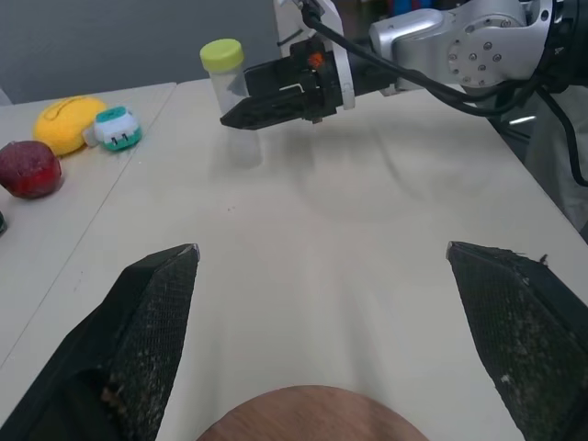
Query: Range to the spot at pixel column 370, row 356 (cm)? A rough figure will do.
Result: The depth is 20 cm.
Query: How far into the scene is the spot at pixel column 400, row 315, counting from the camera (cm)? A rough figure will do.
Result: Its depth is about 22 cm.
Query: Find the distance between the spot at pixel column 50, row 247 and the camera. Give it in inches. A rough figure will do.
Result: Looks like 13 in.
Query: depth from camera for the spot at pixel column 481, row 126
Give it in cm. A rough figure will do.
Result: 36 cm.
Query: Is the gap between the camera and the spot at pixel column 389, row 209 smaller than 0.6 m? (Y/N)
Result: Y
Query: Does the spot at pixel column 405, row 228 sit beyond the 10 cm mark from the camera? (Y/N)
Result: Y
